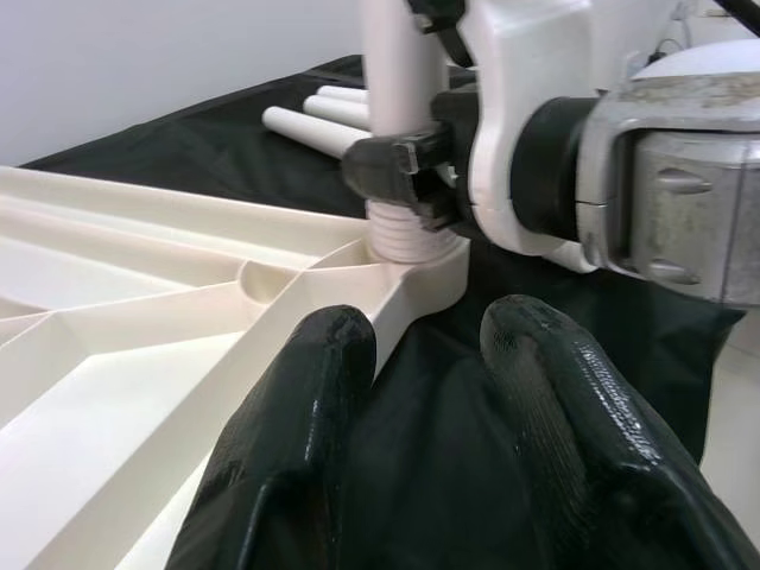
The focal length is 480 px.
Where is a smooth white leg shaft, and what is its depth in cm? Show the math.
Location: (323, 135)
Opposite edges: (310, 146), (318, 119)
Size in the image = √((318 - 310)² + (146 - 119)²) = 28 px
Real size ≈ 2.4 cm
Depth = focal length · real size / size in the image = 480 · 2.4 / 28 = 41.1 cm
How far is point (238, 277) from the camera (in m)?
0.23
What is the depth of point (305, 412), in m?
0.06
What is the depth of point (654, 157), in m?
0.11
